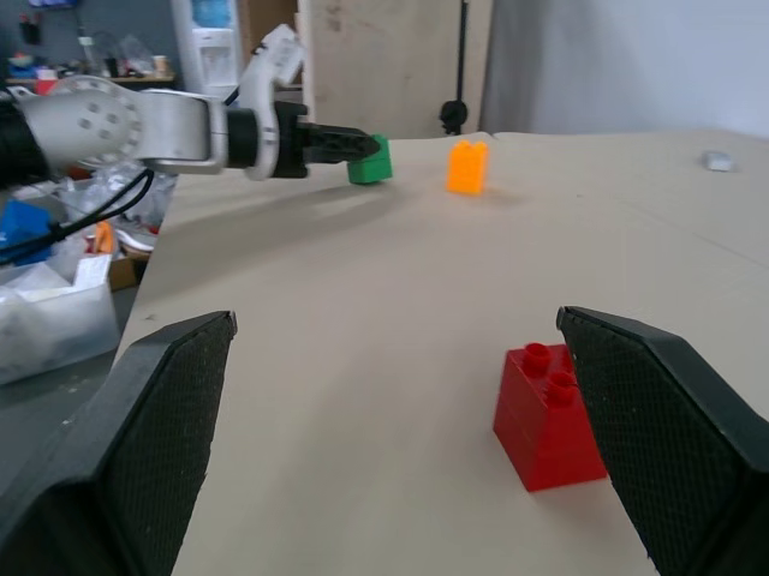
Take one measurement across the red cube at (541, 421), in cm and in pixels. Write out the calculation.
True span ≈ 5.0 cm
Opposite edges: (518, 348), (561, 486)
Span in the image = √((561 - 518)² + (486 - 348)²) = 145 px
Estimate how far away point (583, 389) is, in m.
0.10
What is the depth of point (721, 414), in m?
0.06
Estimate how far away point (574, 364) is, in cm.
9.9
